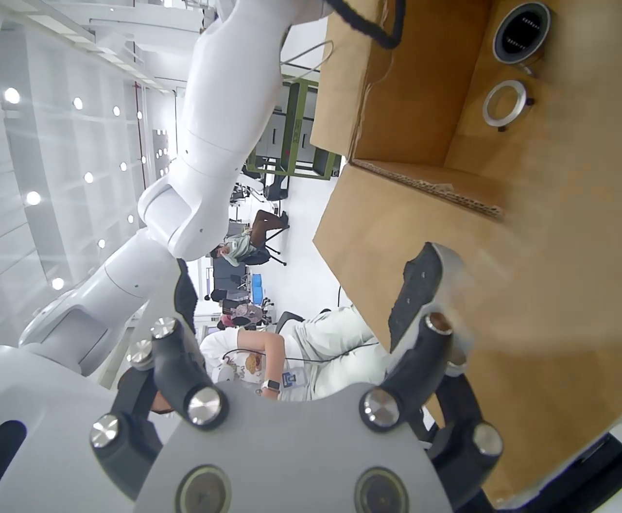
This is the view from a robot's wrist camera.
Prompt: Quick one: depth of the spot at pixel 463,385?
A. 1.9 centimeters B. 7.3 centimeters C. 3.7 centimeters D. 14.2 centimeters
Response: B

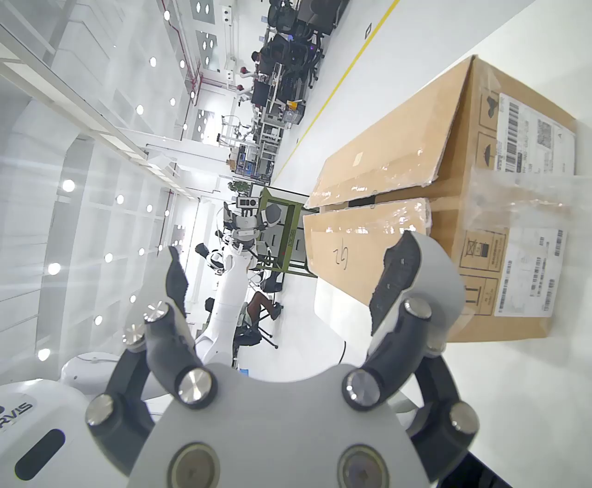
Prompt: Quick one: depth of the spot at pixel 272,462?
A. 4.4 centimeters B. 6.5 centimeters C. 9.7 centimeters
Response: A

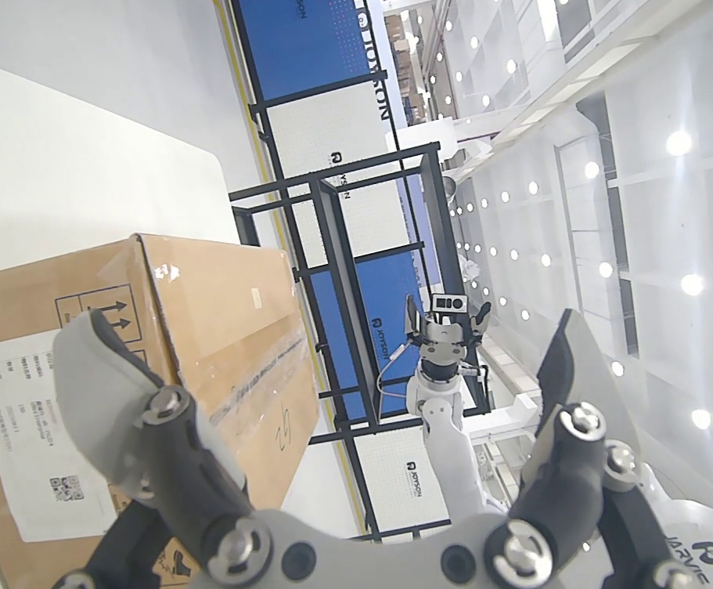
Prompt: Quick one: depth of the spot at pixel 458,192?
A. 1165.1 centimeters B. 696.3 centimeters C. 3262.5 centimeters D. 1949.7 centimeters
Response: B

